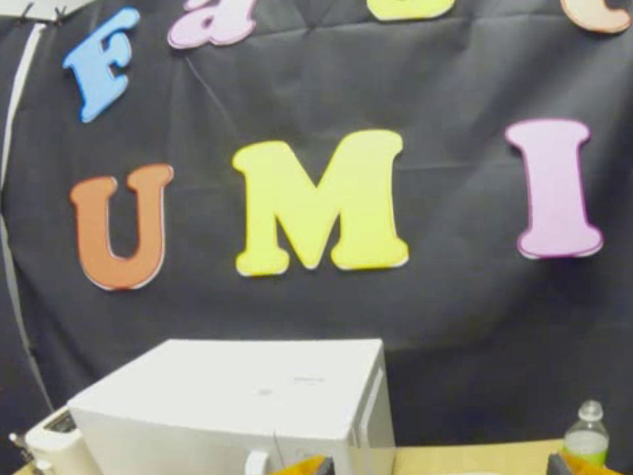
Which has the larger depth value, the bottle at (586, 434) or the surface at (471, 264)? The surface at (471, 264).
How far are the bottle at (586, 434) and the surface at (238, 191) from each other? 809 mm.
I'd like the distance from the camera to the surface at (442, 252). 776 mm.
